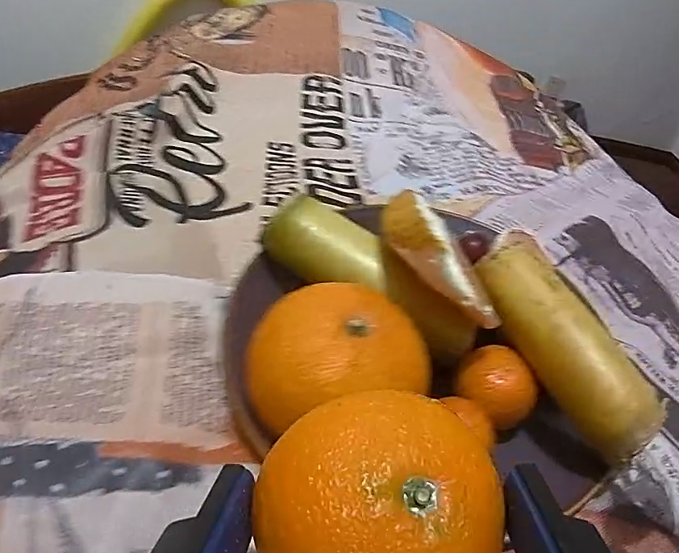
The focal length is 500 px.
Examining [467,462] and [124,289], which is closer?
[467,462]

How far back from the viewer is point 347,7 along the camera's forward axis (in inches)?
23.85

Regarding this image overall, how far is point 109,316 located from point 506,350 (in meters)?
0.18

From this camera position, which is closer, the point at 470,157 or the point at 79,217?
the point at 79,217

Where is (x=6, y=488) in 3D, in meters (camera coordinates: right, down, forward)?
(-0.128, 0.072, 0.142)

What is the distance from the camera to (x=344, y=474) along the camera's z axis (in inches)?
3.77

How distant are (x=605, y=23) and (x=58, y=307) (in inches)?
76.28

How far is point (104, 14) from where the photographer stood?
1.15m

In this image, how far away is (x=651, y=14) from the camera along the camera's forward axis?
1448mm

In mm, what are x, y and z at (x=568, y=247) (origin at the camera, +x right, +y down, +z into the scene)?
(150, -23, 302)

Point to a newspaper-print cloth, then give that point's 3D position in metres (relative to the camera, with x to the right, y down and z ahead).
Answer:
(58,328), at (-0.129, 0.019, 0.201)

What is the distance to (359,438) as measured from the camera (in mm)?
102

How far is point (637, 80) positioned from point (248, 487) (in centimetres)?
218.8

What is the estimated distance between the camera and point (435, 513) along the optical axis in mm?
91

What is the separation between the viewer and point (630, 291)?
28.7 centimetres

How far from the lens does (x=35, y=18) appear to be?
1075 millimetres

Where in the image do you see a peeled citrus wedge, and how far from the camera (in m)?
(433,257), 0.178 m

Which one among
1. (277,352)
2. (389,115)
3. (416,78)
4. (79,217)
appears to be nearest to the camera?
(277,352)

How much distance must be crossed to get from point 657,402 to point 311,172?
0.28 meters
